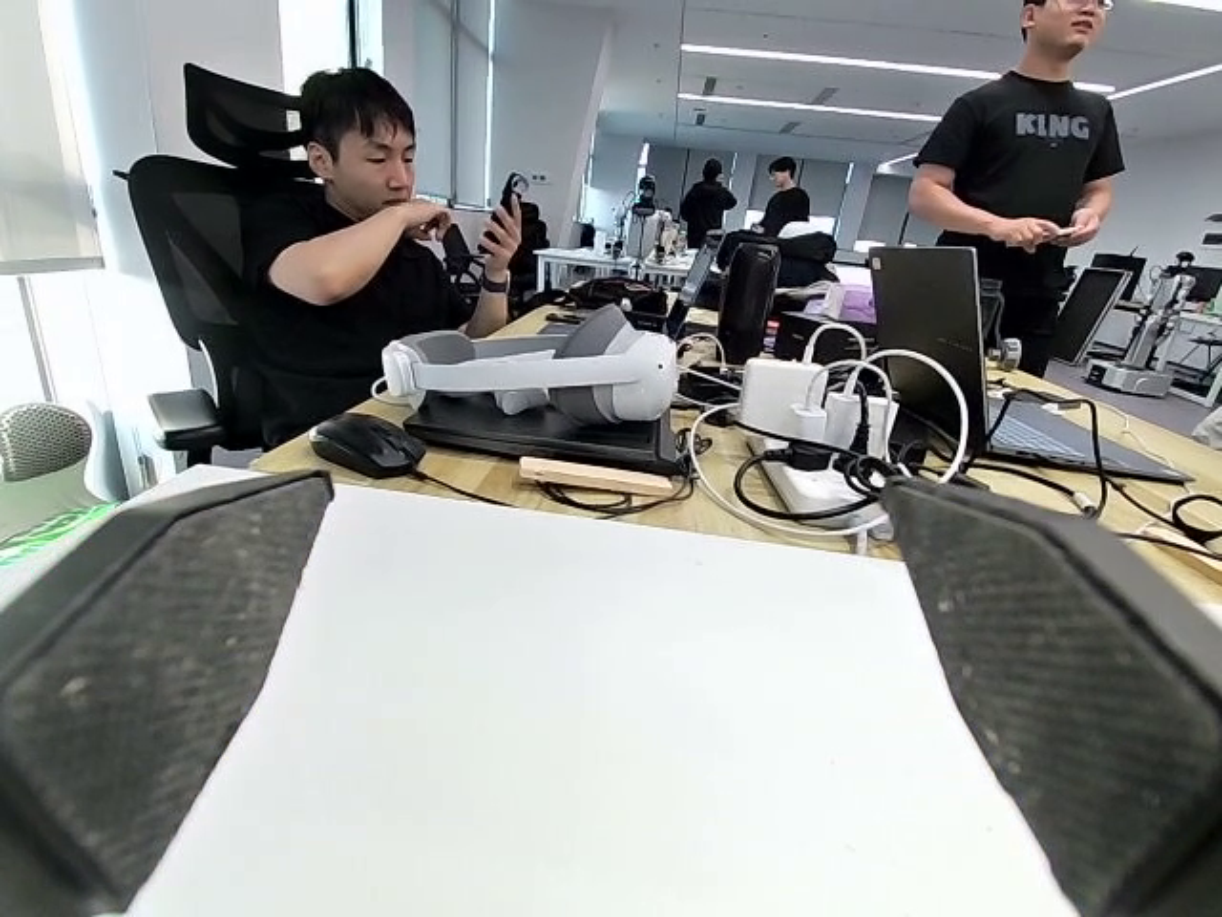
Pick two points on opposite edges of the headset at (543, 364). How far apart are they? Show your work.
Actual span ≈ 28.4 cm
Opposite edges: (382, 364), (676, 364)
Span in the image = 676 − 382 = 294 px
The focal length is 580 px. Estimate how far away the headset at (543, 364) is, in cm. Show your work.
Depth = focal length × actual span / span in the image = 580 × 28.4 / 294 = 56.0 cm
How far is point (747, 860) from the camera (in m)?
0.21
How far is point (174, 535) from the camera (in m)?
0.06
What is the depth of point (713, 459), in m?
0.61
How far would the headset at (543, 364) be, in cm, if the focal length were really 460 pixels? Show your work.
Depth = focal length × actual span / span in the image = 460 × 28.4 / 294 = 44.4 cm
